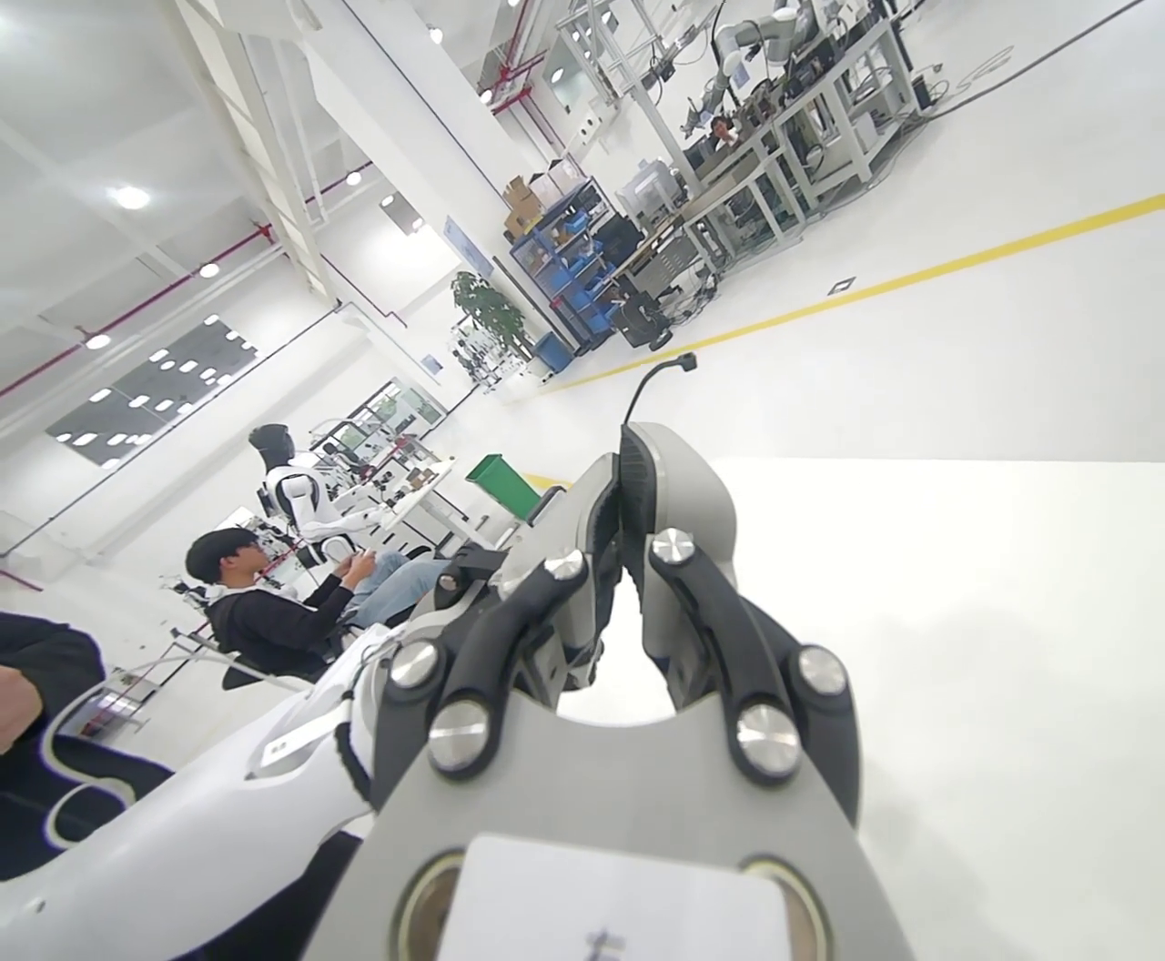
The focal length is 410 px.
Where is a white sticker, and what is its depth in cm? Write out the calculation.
Location: (528, 899)
Edges: (455, 897), (782, 897)
Apparent size = 782 - 455 = 327 px
Actual size ≈ 3.5 cm
Depth = focal length * actual size / apparent size = 410 * 3.5 / 327 = 4.4 cm
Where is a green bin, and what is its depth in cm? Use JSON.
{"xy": [491, 475], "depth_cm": 263.6}
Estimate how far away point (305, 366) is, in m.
5.87
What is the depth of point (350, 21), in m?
3.83
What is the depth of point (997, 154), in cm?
215.6
